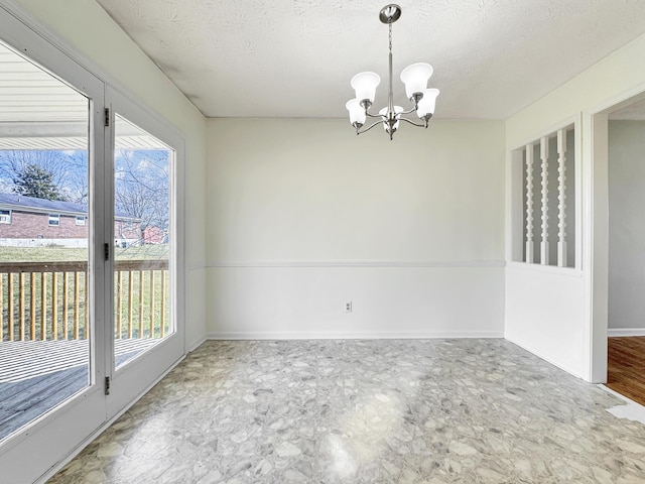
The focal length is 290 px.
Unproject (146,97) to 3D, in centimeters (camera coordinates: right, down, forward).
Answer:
(-132, -109, 216)

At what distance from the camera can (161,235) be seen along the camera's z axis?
2.44 metres

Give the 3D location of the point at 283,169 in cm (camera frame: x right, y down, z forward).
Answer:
(-44, -82, 326)

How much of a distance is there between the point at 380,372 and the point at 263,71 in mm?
2689

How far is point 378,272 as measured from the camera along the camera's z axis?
10.8ft

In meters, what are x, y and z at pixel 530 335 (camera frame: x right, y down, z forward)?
(2.12, 0.95, 2.93)

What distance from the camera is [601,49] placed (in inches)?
80.7

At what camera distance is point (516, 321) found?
3141 mm

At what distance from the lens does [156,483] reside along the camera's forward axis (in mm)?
1338

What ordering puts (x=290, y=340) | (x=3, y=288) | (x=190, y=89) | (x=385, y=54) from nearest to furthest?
1. (x=3, y=288)
2. (x=385, y=54)
3. (x=190, y=89)
4. (x=290, y=340)

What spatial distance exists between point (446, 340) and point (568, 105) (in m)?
2.50

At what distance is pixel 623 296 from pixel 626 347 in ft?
2.23

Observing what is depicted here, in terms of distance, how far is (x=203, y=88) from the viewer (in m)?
2.62

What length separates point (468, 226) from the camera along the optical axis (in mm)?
3295

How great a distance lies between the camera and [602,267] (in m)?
2.27

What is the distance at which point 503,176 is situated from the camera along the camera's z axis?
3.30 metres

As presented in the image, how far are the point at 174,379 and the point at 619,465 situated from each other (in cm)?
284

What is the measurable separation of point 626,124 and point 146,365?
5.52m

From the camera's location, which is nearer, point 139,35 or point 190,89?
point 139,35

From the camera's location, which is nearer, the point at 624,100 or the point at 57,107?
the point at 57,107

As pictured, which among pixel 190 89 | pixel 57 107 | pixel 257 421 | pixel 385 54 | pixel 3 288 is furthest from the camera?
pixel 190 89

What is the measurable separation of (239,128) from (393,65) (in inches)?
71.3
